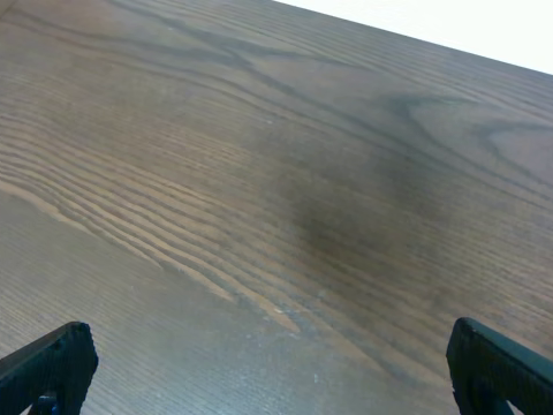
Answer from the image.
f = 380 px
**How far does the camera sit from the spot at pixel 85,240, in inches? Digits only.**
13.7

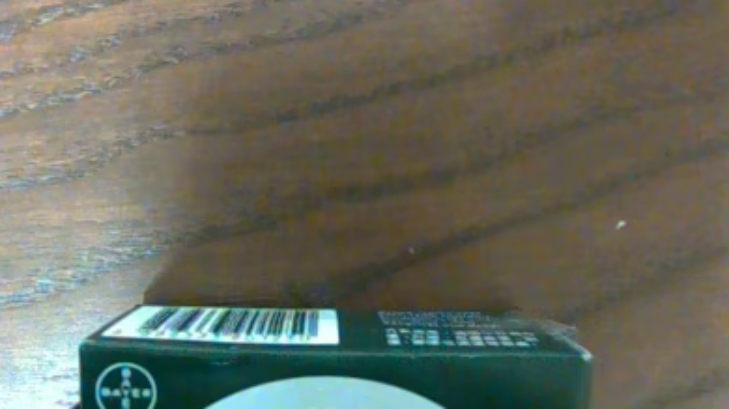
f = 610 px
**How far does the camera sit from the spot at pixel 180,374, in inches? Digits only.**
2.7

